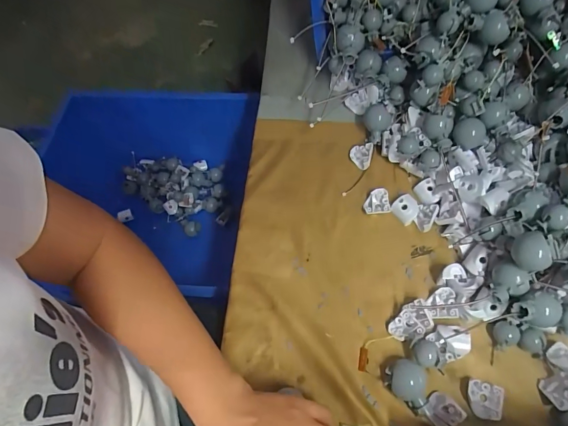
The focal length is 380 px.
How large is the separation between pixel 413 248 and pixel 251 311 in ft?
0.651

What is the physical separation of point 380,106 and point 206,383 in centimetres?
38.2

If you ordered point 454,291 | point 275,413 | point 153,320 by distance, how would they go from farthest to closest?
point 454,291, point 153,320, point 275,413

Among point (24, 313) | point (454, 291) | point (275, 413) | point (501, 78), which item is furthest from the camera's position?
point (501, 78)

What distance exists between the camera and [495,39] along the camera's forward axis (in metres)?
0.439

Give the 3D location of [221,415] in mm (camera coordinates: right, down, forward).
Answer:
(-49, 162, 310)

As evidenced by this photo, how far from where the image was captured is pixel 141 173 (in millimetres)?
1022

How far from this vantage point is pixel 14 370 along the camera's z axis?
0.688ft

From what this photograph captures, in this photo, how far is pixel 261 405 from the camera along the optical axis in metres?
0.317

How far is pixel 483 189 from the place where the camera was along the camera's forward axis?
0.397 meters

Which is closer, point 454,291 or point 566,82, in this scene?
point 454,291

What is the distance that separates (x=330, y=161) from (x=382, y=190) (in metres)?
0.084

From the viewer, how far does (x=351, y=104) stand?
20.55 inches

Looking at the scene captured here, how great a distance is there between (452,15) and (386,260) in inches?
11.98

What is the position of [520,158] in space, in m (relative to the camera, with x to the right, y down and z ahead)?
(0.279, -0.064, 0.417)

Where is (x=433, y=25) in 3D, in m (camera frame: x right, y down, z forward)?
(0.190, -0.239, 0.458)

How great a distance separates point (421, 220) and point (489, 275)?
0.096 metres

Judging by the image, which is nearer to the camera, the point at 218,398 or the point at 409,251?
the point at 218,398

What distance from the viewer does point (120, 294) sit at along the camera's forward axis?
1.119ft

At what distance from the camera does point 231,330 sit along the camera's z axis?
420 millimetres

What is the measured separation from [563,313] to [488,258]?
0.083 m

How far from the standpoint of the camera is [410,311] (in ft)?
1.254

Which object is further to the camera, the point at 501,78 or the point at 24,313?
the point at 501,78
